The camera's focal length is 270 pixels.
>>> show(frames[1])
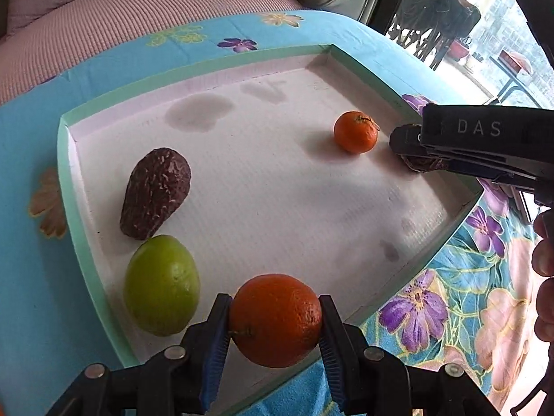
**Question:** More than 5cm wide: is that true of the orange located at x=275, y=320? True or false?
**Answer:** False

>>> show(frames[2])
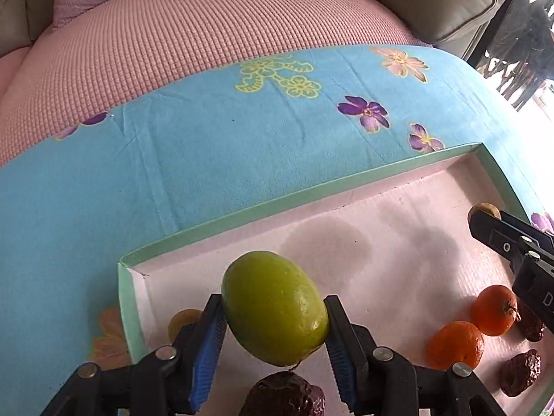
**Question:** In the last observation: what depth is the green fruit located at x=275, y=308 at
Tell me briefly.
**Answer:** 9.4cm or so.

